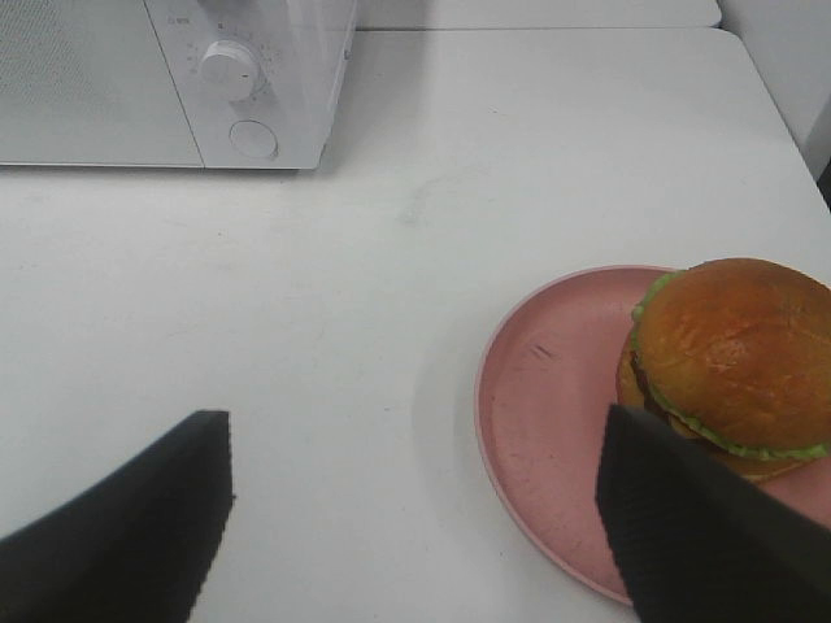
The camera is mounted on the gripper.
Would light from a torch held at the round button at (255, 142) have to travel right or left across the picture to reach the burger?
Right.
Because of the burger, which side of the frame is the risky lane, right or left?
Right.
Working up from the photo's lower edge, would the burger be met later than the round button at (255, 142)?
No.
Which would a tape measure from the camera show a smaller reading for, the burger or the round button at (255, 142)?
The burger.
